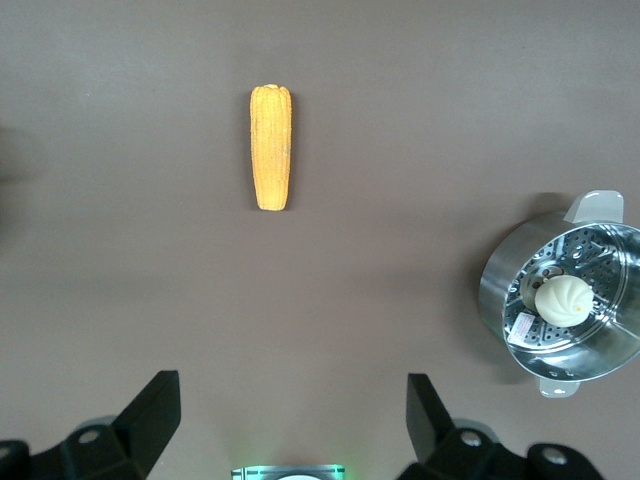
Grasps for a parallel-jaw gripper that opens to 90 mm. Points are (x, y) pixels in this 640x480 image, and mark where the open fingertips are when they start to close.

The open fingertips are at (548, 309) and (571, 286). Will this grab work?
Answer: No

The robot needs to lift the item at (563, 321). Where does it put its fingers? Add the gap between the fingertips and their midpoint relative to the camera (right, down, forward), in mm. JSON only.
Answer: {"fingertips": [[543, 322], [579, 273]], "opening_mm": 89, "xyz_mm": [358, 86, 576]}

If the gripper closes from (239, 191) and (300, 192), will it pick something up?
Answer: No

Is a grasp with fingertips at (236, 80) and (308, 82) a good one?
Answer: No

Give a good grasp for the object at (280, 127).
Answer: [[245, 149], [299, 150]]

